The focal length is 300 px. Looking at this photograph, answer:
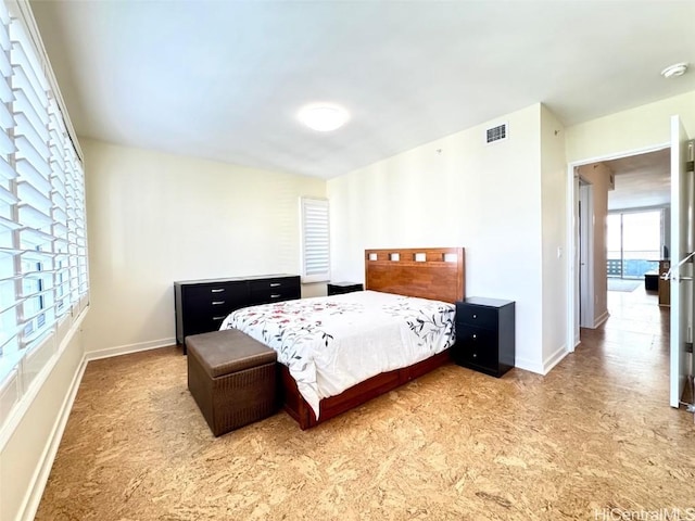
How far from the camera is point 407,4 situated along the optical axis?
68.1 inches

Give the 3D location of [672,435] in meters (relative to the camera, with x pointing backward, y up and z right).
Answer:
(-1.97, -1.16, 2.14)

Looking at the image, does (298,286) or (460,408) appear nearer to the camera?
(460,408)

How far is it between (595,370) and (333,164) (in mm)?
4268

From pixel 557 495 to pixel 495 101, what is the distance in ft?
10.1

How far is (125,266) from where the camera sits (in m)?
3.91

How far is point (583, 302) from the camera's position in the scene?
473cm

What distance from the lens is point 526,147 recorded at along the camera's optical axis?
3068mm

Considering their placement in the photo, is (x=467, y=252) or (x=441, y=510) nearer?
(x=441, y=510)

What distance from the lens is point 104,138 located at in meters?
3.63

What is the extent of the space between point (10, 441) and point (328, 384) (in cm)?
159

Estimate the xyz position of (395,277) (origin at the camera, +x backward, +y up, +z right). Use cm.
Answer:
(-437, -25, 71)

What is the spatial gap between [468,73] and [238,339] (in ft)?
9.59

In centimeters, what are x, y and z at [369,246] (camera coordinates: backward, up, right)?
(-502, 23, 37)

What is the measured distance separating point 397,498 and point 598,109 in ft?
13.1

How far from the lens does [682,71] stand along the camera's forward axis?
242 centimetres

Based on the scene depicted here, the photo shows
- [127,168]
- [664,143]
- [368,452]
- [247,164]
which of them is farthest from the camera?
[247,164]

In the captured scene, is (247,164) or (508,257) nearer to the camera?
(508,257)

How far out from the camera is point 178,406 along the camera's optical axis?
8.20ft

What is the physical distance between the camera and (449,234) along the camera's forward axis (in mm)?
3818

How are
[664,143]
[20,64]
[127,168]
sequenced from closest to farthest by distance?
[20,64] → [664,143] → [127,168]

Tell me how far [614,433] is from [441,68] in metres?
2.90

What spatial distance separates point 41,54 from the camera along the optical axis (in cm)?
181
